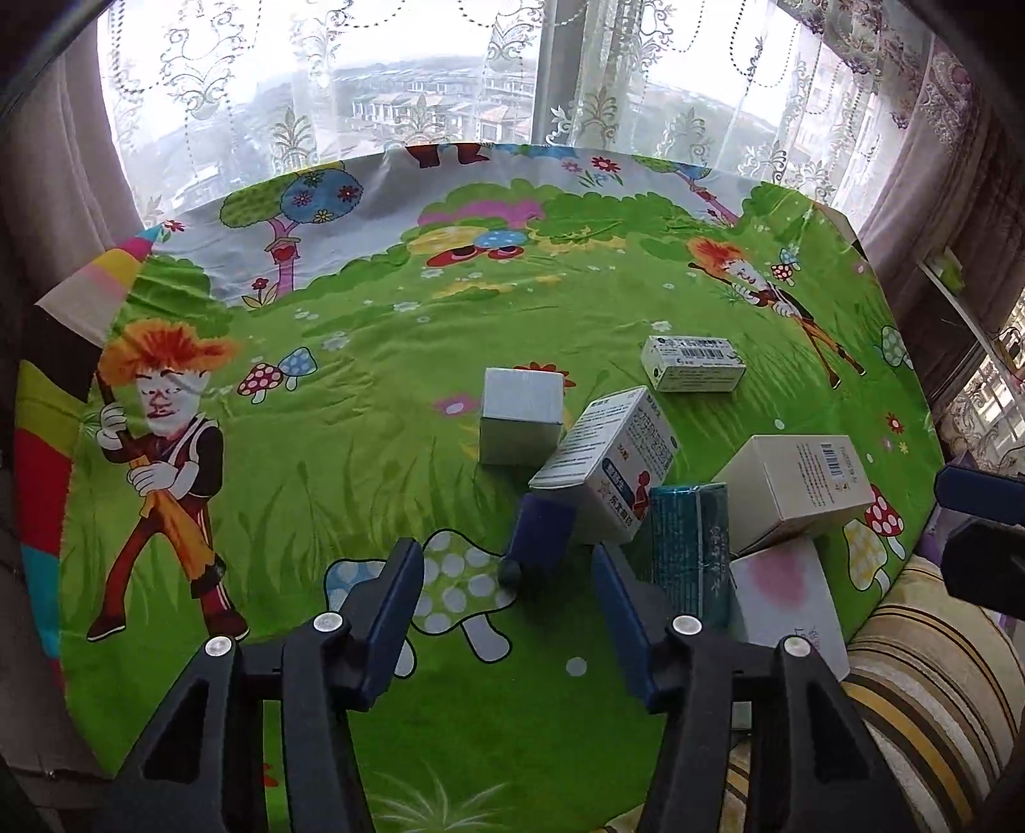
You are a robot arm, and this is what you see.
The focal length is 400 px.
Carrying the beige barcode box near (x=792, y=484) to the small white box near (x=521, y=403) means a horizontal move to the left in the frame.
Pushing the beige barcode box near (x=792, y=484) to the green cartoon-print cloth near (x=300, y=339) moves it, in depth from the camera, farther
Sliding the green cartoon-print cloth near (x=300, y=339) over to the beige barcode box near (x=792, y=484) would move it in the image in this vertical direction: down.
Carrying the small white box near (x=521, y=403) to the green cartoon-print cloth near (x=300, y=339) means a horizontal move to the left in the frame.
